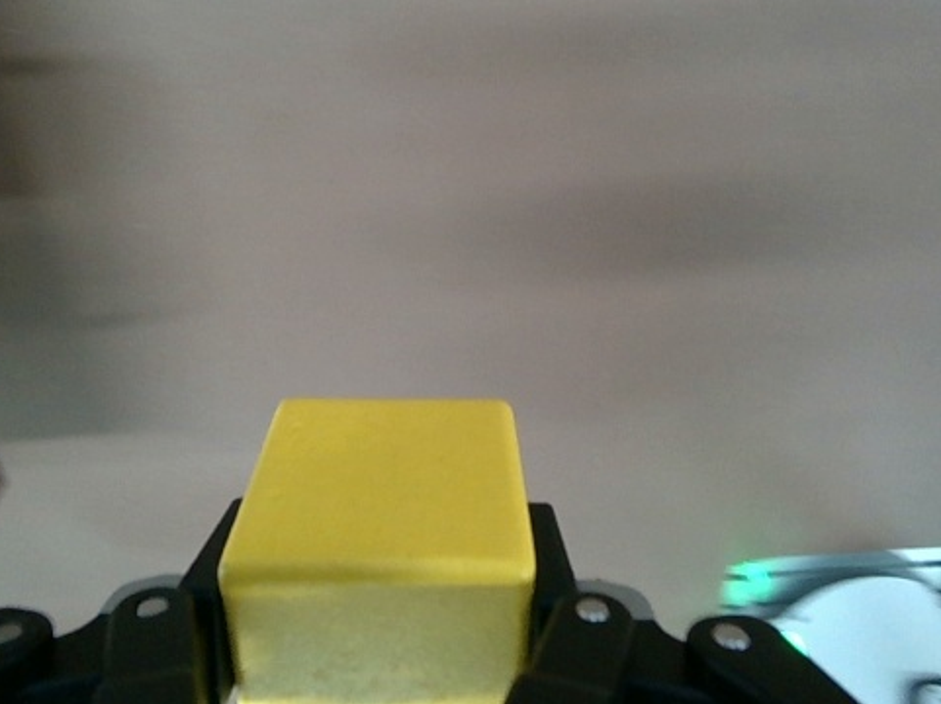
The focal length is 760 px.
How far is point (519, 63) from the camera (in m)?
0.434
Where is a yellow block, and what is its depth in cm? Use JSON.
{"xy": [378, 558], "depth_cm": 11.6}
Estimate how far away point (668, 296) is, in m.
0.510
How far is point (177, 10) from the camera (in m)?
0.414
